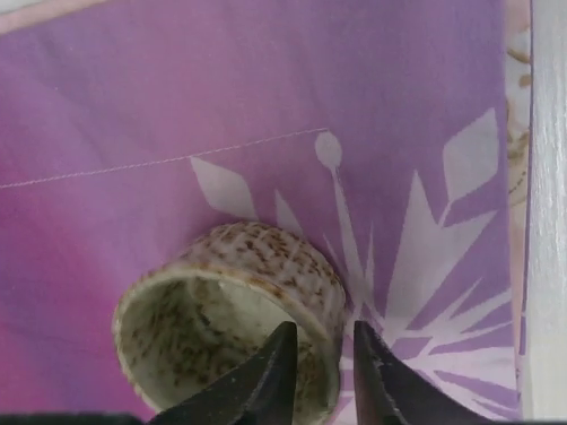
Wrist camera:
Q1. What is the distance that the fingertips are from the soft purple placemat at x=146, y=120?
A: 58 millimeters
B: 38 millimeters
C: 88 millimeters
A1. C: 88 millimeters

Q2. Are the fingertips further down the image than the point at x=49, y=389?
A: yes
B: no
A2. B: no

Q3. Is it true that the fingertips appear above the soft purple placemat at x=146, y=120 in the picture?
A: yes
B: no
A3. B: no

